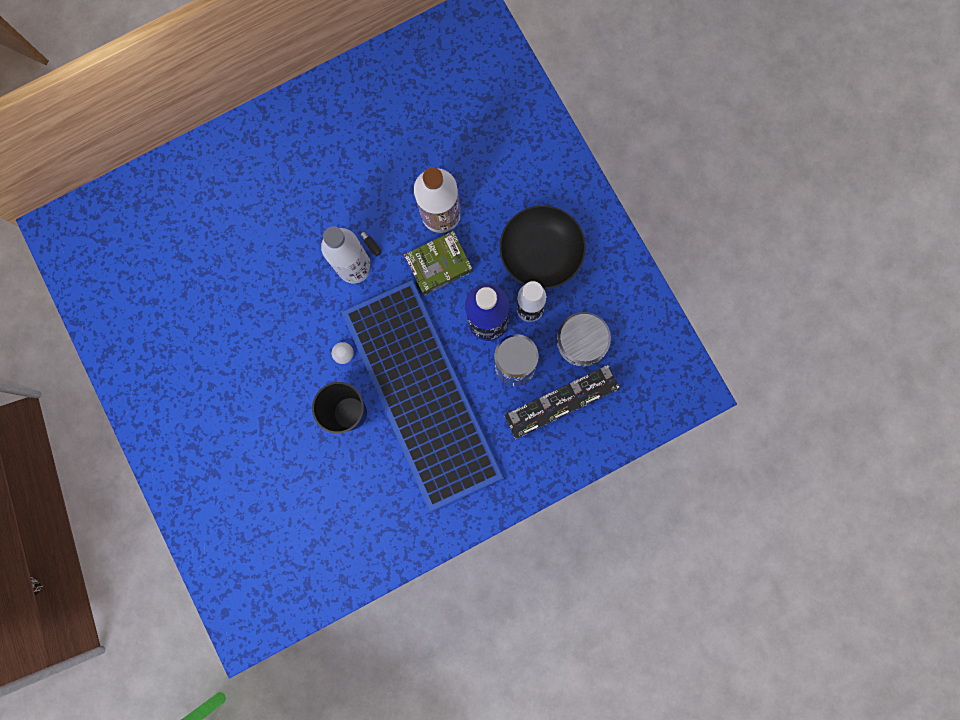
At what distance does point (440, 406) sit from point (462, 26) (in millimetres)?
663

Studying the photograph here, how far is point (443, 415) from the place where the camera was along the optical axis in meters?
1.40

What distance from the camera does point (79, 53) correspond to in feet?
7.45

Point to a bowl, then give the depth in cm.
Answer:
(542, 246), 144.1 cm

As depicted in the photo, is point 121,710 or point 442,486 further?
point 121,710

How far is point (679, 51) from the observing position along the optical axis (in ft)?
7.31

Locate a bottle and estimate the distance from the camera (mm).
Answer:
(531, 302), 1308 mm

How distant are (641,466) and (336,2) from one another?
125.0 centimetres

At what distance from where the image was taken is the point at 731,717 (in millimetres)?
1996

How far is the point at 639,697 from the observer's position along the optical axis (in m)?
2.01

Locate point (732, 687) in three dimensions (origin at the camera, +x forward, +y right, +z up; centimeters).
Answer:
(200.5, 58.4, -75.8)

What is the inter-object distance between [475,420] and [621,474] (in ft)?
2.59

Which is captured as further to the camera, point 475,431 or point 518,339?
point 475,431

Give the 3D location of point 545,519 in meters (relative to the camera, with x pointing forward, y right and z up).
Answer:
(2.070, 0.156, -0.381)

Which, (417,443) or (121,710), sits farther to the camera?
(121,710)

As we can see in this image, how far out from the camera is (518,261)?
1436 mm

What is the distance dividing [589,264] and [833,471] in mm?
1007

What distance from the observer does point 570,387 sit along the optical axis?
136.6 cm

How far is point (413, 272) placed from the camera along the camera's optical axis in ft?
4.65
